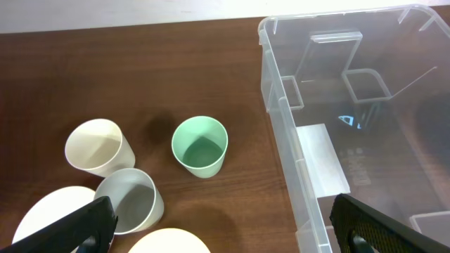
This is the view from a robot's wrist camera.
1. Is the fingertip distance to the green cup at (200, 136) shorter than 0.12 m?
No.
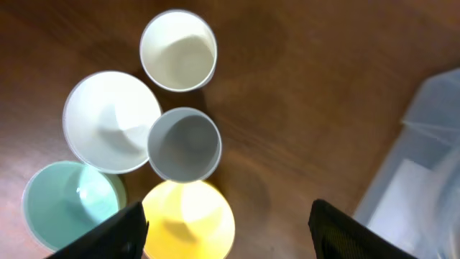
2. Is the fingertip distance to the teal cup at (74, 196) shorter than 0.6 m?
Yes.
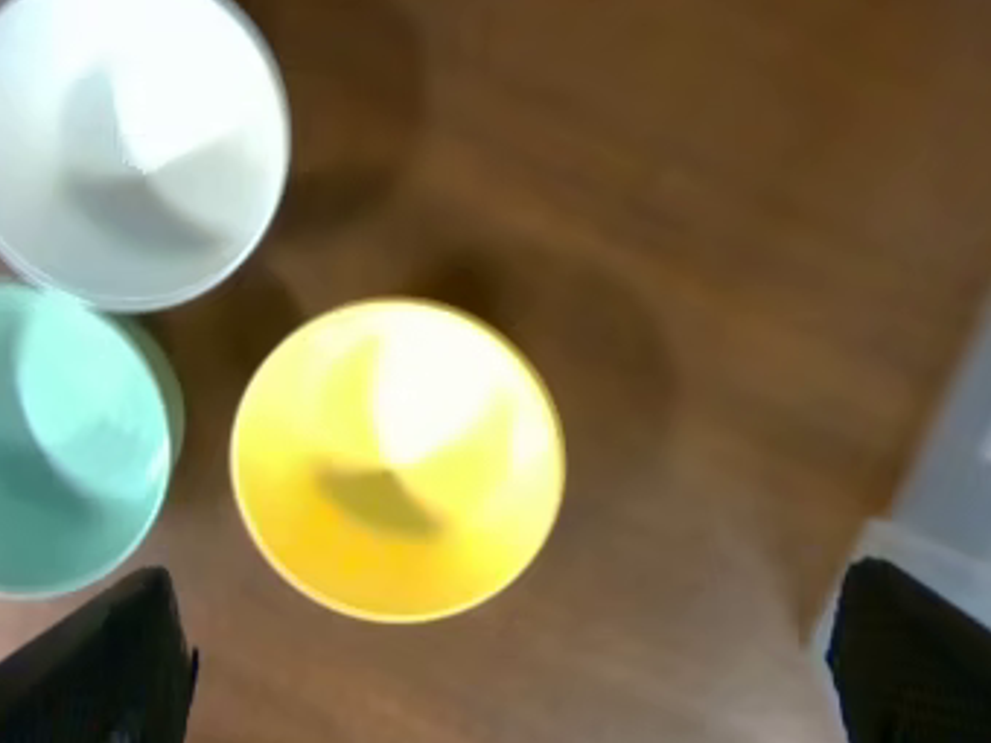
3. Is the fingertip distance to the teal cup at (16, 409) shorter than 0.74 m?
Yes.
